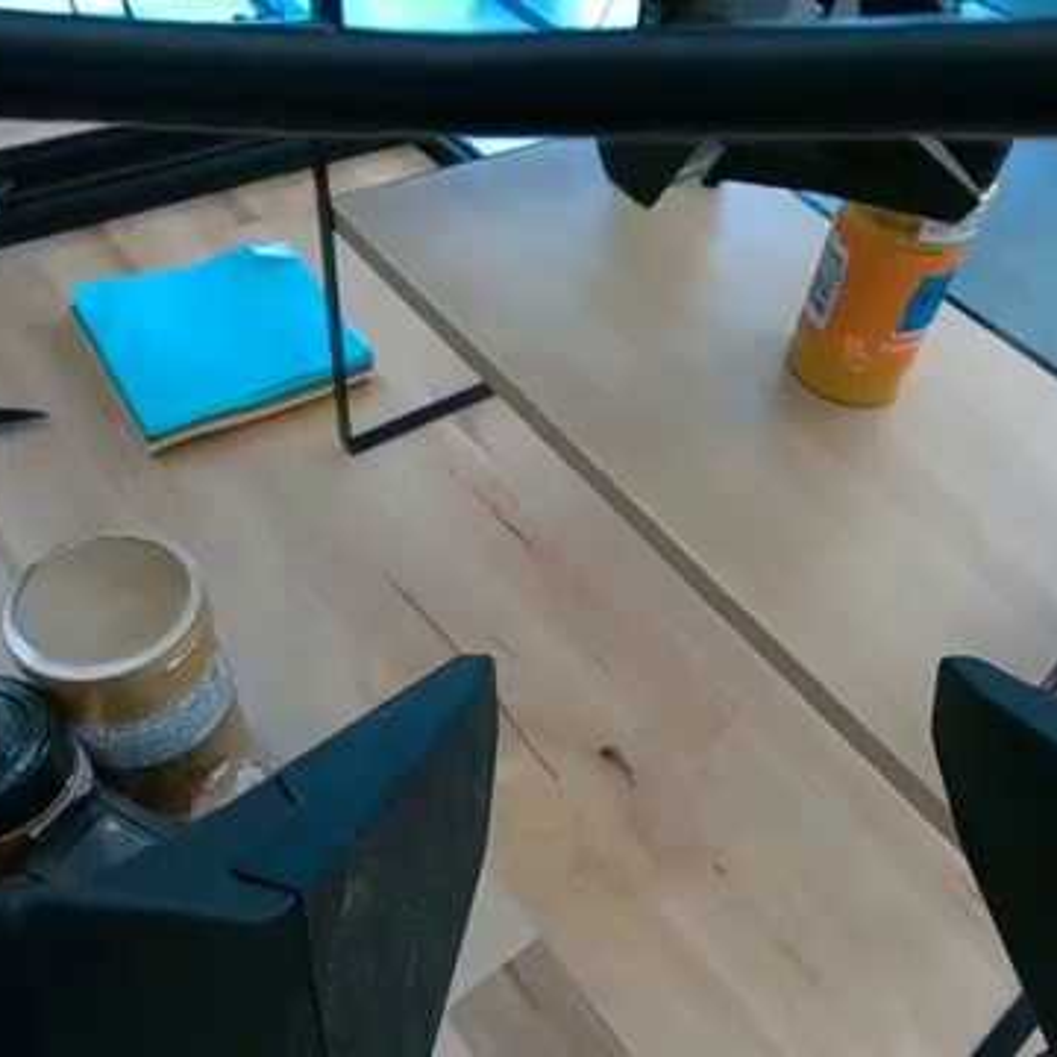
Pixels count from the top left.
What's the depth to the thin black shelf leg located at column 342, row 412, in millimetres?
501
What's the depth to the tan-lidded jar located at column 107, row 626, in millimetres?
298
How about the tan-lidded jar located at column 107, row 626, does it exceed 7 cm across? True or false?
false
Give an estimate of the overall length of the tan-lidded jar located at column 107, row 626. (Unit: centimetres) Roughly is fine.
10
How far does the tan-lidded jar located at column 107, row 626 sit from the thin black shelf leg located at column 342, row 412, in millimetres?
223
